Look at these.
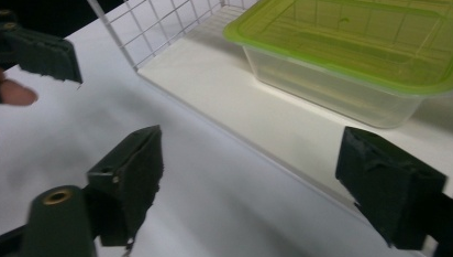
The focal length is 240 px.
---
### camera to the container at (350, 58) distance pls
214 mm

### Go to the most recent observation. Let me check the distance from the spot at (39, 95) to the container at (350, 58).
367 mm

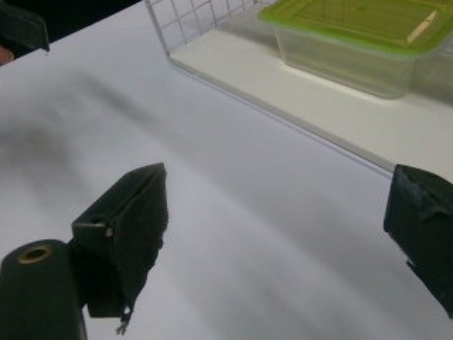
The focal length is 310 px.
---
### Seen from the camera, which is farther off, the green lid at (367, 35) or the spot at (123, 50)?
the spot at (123, 50)

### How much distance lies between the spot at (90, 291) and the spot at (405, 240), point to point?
82 mm

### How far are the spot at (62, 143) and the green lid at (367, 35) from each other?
295 mm

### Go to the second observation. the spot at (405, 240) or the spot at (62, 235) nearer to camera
the spot at (405, 240)

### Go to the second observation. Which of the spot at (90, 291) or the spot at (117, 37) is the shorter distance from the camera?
the spot at (90, 291)

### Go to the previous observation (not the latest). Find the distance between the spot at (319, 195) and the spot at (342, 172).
79 mm

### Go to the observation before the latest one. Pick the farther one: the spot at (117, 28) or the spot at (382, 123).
the spot at (117, 28)

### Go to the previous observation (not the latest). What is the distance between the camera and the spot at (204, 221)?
167 mm

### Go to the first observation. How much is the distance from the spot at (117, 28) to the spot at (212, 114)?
277 mm

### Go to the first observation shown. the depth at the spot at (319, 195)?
162 mm

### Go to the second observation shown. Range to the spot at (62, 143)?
319 mm

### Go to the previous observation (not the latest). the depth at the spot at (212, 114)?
209 mm

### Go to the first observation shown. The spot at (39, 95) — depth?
309 mm

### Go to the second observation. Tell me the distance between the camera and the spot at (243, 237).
209 mm

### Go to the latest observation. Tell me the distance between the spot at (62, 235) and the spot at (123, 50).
285 mm

